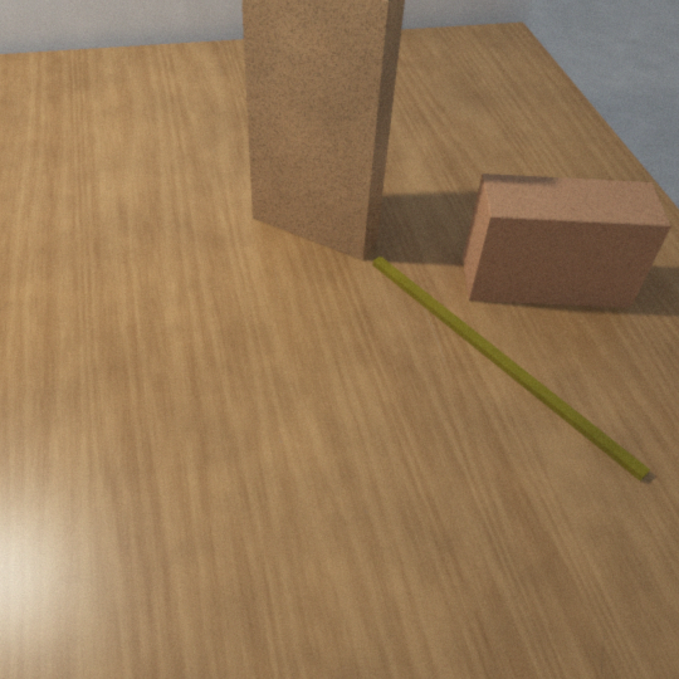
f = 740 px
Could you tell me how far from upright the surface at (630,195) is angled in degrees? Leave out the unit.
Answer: 90
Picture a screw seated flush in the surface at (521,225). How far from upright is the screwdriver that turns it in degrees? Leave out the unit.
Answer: 89
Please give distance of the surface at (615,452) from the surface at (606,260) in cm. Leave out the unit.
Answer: 15
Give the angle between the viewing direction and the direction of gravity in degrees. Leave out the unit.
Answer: 41
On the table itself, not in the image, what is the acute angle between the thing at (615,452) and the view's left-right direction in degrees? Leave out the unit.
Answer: 49
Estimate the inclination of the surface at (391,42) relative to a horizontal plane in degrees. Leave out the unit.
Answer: 90
